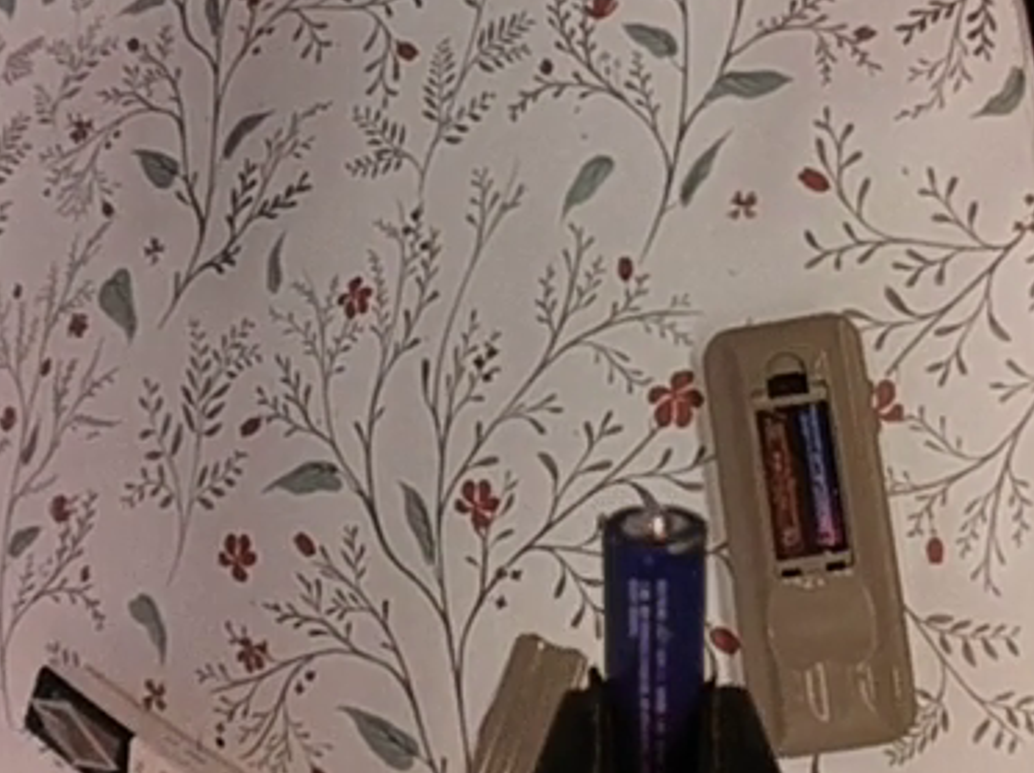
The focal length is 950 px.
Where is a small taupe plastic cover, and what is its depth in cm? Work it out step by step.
Location: (810, 544)
Edges: (730, 547), (891, 523)
Apparent size = √((891 - 730)² + (547 - 523)²) = 163 px
Real size ≈ 4.8 cm
Distance from the camera = focal length × real size / apparent size = 950 × 4.8 / 163 = 28.0 cm
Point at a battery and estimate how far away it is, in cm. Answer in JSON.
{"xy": [655, 544], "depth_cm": 8.6}
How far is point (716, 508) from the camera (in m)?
0.287
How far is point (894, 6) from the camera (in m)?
0.334
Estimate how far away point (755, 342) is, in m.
0.284
